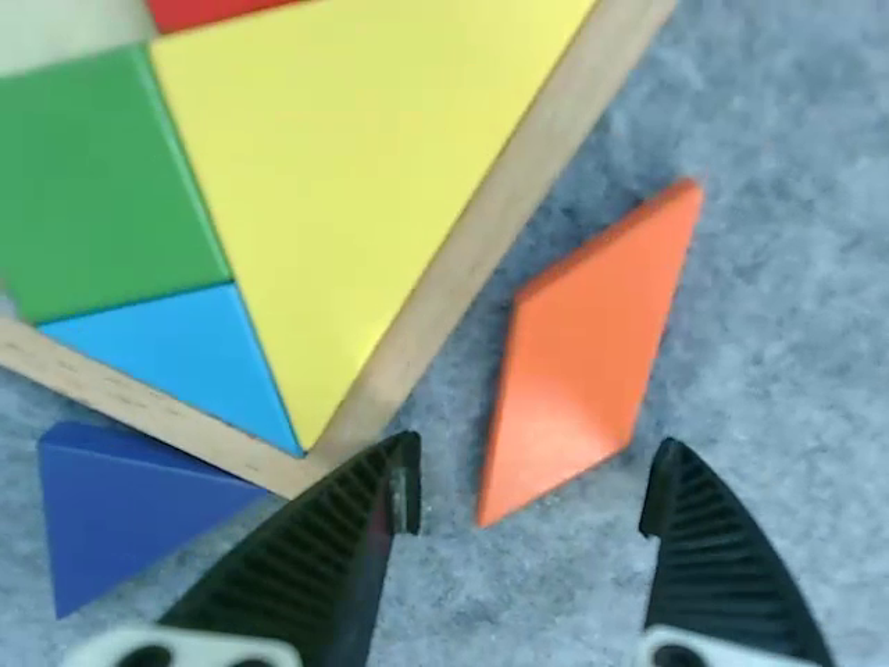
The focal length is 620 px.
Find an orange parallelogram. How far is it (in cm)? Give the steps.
Position in the image: (591, 349)
Opposite edges: (508, 329), (649, 372)
Size in the image = √((649 - 508)² + (372 - 329)²) = 147 px
True size ≈ 2.7 cm
Depth = focal length · true size / size in the image = 620 · 2.7 / 147 = 11.4 cm
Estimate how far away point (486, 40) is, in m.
0.089
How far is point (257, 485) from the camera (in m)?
0.121
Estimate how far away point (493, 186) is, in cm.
9.7
